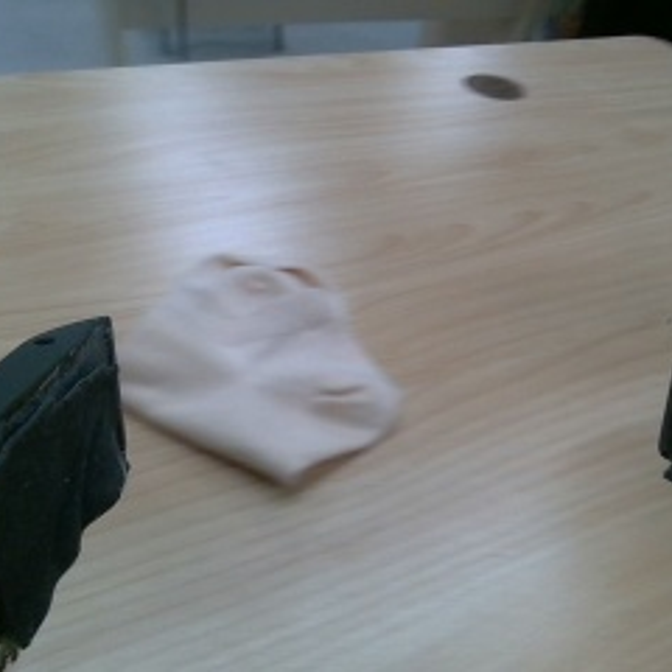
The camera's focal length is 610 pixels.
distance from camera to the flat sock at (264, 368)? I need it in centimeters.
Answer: 22.9 centimeters
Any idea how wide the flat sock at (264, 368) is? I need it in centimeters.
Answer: 10.8 centimeters
